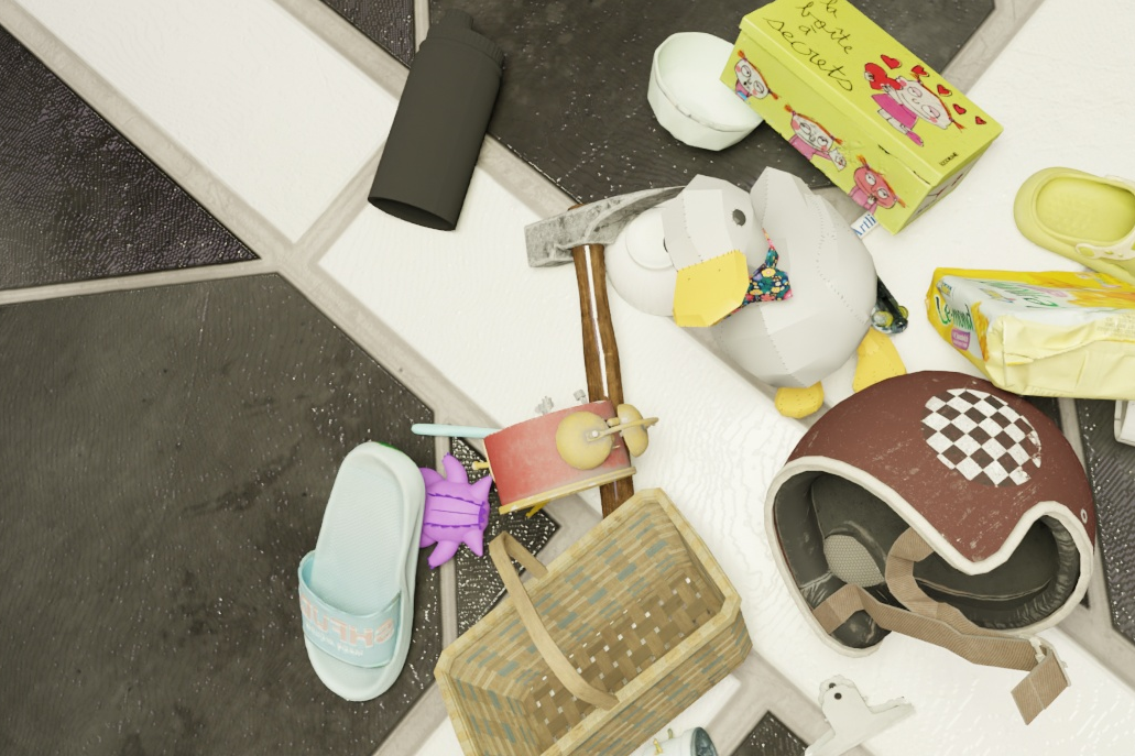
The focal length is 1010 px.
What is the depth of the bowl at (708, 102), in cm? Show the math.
Edges: (706, 33), (706, 150)
Physical span parallel to the image plane ≈ 10.8 cm
Span in pixels = 150 − 33 = 117 px
Distance from the camera = focal length × physical span ÷ span in pixels = 1010 × 10.8 ÷ 117 = 93.2 cm
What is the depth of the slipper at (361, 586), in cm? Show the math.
Edges: (370, 441), (344, 699)
Physical span parallel to the image plane ≈ 22.7 cm
Span in pixels = √((370 − 344)² + (699 − 441)²) = 259 px
Distance from the camera = focal length × physical span ÷ span in pixels = 1010 × 22.7 ÷ 259 = 88.5 cm
